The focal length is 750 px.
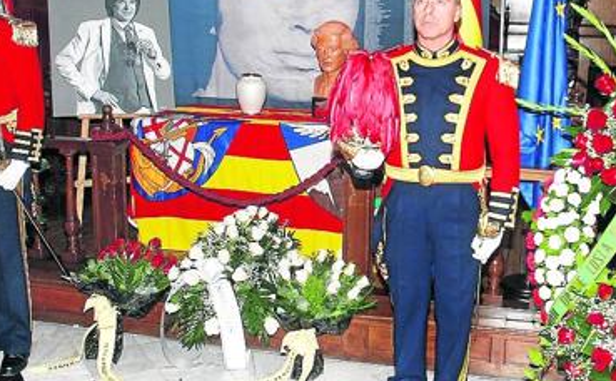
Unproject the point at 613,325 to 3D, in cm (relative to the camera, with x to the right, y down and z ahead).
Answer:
(113, 50, 278)

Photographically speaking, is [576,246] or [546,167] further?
[546,167]

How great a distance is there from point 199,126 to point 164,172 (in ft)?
1.59

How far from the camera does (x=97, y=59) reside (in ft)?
17.4

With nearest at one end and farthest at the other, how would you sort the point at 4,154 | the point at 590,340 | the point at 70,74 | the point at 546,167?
1. the point at 590,340
2. the point at 4,154
3. the point at 546,167
4. the point at 70,74

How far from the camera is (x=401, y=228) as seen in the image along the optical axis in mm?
3032

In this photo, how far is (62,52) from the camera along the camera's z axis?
517 cm

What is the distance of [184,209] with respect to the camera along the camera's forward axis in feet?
15.6

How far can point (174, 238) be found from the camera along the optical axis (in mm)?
4822

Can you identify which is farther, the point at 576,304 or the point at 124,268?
the point at 124,268

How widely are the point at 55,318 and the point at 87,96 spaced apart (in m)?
1.67

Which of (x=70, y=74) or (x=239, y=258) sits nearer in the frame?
(x=239, y=258)

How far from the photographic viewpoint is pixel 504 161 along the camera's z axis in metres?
2.90

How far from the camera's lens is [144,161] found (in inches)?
187

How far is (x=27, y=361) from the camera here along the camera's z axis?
151 inches

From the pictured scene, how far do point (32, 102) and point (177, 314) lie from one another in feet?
4.12

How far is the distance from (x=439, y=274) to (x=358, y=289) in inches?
24.7

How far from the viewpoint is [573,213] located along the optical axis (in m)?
2.87

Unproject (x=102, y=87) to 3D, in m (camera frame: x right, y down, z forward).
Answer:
(-1.46, -0.73, 5.32)

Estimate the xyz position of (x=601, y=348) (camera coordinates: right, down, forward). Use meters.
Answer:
(1.08, 0.58, 2.77)

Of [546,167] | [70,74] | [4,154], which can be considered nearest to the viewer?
[4,154]

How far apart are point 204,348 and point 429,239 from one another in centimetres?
156

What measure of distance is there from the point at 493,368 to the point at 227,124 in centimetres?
211
